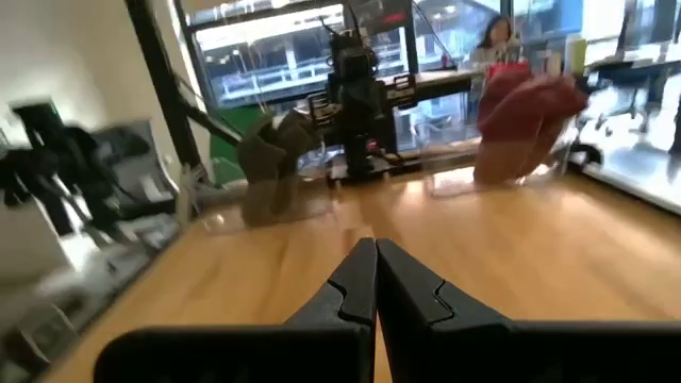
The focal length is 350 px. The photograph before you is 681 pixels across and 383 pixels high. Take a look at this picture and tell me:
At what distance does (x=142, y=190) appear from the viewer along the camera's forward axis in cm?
219.0

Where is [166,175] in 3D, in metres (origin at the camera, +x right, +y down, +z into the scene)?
(-1.265, -0.122, 2.403)

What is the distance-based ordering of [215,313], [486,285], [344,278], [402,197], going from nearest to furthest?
[344,278] → [486,285] → [215,313] → [402,197]

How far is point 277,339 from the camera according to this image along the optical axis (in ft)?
0.112

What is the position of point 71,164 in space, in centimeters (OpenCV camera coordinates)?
(-61.0, -6.2, 75.6)

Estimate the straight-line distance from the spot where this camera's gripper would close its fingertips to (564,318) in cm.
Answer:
29.3

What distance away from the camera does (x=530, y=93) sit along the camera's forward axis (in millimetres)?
542

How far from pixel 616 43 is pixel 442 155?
3824mm

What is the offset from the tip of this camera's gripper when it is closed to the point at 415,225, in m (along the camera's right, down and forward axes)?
(0.095, 0.032, 0.427)

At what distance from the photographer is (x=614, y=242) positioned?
1.328ft

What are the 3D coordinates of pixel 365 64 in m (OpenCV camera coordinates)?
(0.030, -0.214, 0.577)

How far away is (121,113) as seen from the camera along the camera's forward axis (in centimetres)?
296.8

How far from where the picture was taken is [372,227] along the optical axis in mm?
554

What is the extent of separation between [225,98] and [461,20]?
255.3 centimetres

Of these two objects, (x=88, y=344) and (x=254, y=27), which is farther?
(x=254, y=27)

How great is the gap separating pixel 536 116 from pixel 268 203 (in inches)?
18.41

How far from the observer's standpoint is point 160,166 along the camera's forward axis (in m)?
2.314

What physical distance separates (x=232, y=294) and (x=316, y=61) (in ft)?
11.467

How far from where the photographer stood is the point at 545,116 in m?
0.541

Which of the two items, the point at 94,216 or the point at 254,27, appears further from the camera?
the point at 254,27

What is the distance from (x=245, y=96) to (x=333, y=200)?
3.420 metres

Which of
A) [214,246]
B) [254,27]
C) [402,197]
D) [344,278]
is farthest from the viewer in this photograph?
[254,27]

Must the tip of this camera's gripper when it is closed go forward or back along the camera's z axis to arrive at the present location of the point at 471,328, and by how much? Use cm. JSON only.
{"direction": "back", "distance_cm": 5.3}

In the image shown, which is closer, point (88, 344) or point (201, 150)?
point (88, 344)

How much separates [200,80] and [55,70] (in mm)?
1376

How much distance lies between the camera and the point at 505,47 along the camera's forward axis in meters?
2.296

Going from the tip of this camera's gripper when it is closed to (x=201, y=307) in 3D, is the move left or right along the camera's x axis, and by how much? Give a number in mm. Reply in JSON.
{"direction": "left", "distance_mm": 193}
